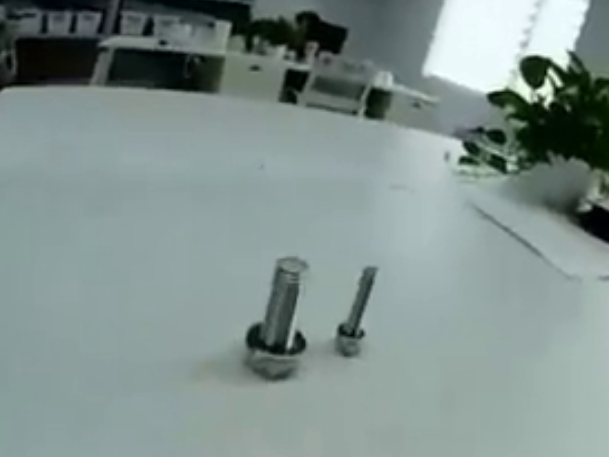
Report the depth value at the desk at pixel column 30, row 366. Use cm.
Roughly 22.7 cm.
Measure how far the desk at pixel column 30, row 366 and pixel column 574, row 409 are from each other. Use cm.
Best guess: 37.6 cm.
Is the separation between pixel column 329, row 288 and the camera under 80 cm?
yes
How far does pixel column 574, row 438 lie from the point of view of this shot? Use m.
0.265 m, roughly.
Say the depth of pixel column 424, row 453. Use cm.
The camera is 23.2 cm from pixel column 424, row 453.
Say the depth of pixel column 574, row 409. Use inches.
11.7 in, roughly.
